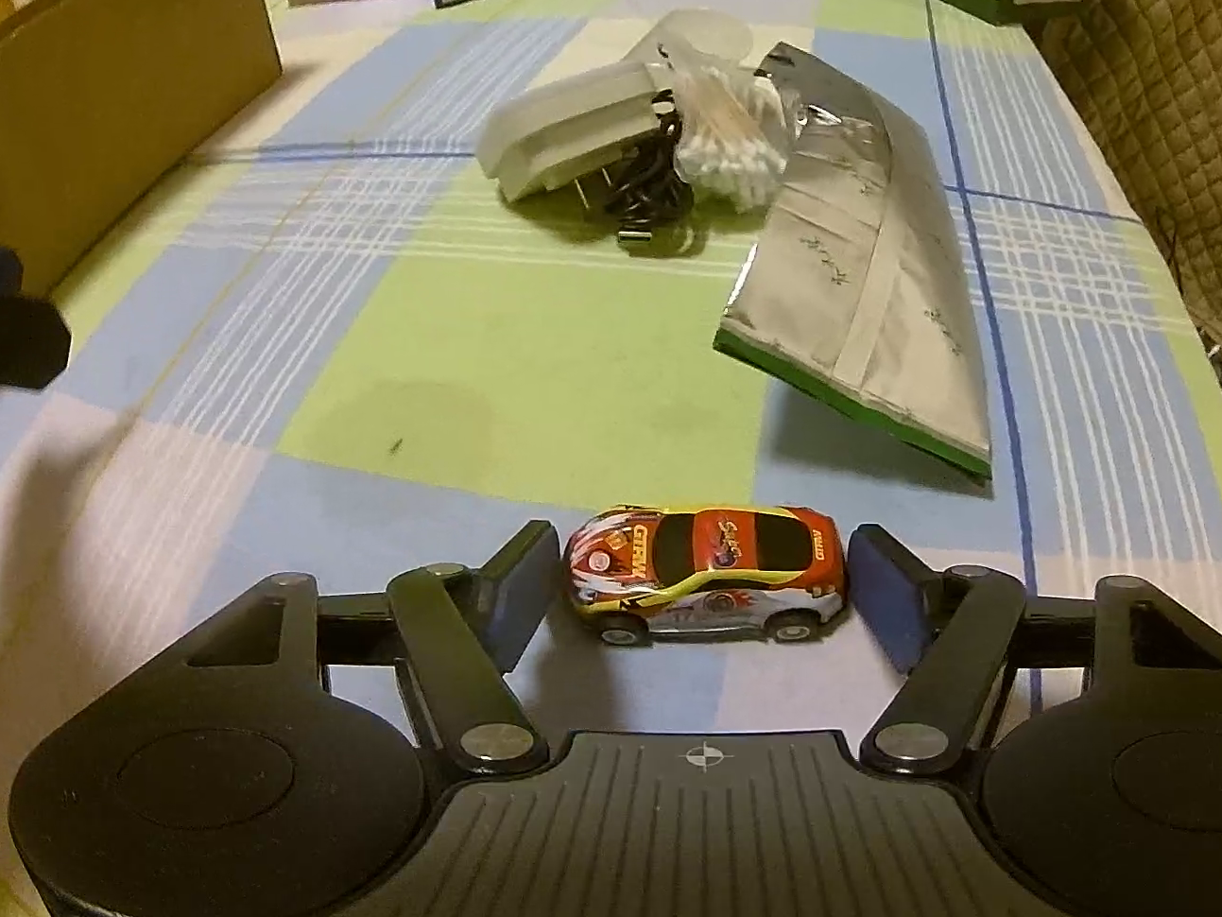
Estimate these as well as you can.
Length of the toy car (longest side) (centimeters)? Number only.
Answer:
5.5
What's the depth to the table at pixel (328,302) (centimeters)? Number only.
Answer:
24.0
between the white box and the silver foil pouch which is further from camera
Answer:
white box
